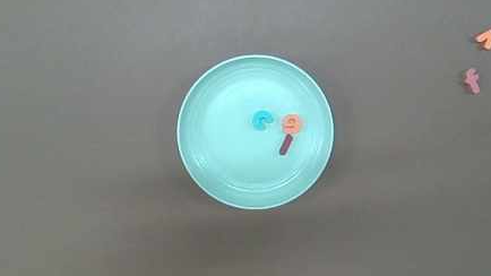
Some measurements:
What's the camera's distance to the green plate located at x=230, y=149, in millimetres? 574
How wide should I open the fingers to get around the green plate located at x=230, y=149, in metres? 0.195
